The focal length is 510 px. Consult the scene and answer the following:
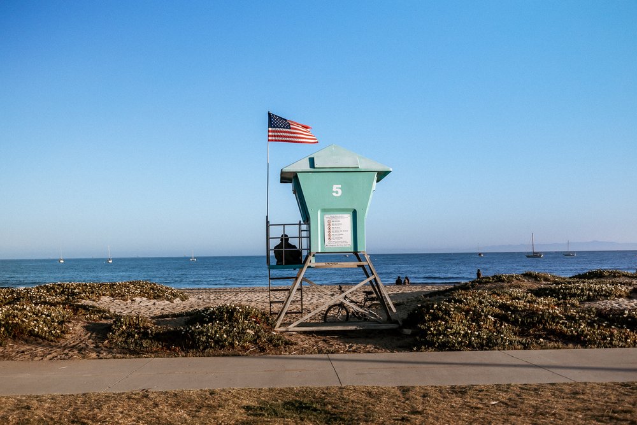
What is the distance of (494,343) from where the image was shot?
9.47 m

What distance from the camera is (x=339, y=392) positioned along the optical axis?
6.43 metres

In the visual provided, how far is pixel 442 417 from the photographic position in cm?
543

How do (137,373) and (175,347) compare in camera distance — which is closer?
(137,373)

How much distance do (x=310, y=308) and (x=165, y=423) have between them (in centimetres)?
1220

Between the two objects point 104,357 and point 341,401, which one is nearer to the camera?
point 341,401

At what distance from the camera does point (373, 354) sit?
29.3 ft

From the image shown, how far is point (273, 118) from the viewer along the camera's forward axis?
11.5 meters

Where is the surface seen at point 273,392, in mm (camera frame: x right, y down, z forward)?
(-569, 2283, 6488)

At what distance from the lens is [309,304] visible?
68.7 feet

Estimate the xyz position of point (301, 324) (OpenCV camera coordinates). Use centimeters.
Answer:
(-42, 276, 1268)

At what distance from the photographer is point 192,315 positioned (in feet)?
42.3

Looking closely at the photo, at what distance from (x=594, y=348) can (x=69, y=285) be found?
1802cm

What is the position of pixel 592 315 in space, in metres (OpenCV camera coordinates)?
(5.94, 2.24, 11.12)

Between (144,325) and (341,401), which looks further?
(144,325)

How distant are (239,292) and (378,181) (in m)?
22.2

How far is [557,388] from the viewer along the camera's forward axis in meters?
6.52

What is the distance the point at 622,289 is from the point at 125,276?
70067 millimetres

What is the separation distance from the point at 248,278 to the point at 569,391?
5865 cm

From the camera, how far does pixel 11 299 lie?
14008 mm

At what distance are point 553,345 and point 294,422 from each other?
6.20m

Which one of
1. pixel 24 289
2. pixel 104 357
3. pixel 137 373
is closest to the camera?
pixel 137 373

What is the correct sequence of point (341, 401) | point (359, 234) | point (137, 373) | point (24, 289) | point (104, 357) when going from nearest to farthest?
point (341, 401), point (137, 373), point (104, 357), point (359, 234), point (24, 289)
